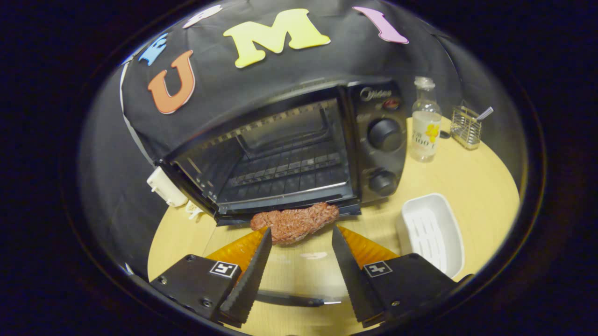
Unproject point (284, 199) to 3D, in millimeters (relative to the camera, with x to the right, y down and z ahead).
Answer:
(-25, 51, 238)

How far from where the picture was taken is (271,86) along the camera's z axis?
43.0 centimetres

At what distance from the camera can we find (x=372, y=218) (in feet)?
0.66

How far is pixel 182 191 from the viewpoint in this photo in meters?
0.20

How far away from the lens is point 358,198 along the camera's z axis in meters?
0.21

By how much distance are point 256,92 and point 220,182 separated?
1.247ft

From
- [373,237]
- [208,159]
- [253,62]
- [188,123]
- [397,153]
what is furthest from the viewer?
[188,123]

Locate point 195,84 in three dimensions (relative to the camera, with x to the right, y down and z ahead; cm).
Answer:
(-42.0, -39.7, 38.7)

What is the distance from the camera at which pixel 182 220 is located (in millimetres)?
346

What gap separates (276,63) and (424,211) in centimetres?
59.5

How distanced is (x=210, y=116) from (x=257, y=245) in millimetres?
583

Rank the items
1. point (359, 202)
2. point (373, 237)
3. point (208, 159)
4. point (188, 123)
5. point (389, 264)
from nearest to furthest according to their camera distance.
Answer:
point (389, 264) → point (373, 237) → point (359, 202) → point (208, 159) → point (188, 123)

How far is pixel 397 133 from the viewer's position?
120 millimetres

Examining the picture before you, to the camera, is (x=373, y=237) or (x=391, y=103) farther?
(x=373, y=237)

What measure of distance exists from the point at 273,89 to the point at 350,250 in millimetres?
534

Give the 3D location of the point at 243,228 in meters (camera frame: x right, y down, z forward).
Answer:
(-0.111, 0.128, 0.262)

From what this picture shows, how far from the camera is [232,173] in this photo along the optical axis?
12.15 inches

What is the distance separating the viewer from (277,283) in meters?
0.15

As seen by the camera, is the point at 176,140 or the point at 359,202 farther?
the point at 176,140

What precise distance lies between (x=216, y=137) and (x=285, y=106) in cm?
8.7

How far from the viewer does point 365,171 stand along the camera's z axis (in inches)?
6.60

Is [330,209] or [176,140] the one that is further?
[176,140]

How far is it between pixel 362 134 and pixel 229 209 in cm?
25.4
